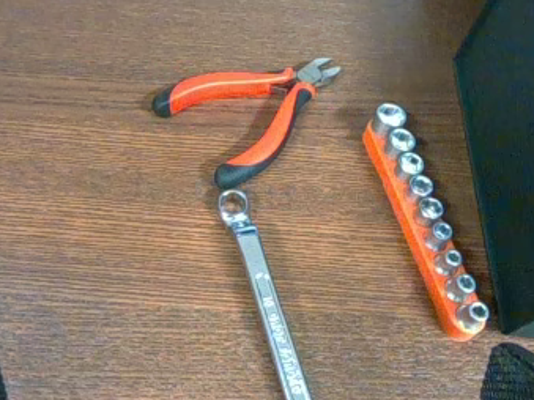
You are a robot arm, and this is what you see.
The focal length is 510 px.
If this photo were flipped left-to-right, would the orange socket rail at (x=394, y=185) be to the left or right of the pliers at (x=202, y=88)?
Answer: Left.
Relative to the orange socket rail at (x=394, y=185), does the gripper go toward or away from it when sliding slightly right in the camera's view?
Answer: Toward.
Scanning the photo from top to bottom, which of the pliers at (x=202, y=88) or the orange socket rail at (x=394, y=185) would you reach last?
Answer: The orange socket rail.
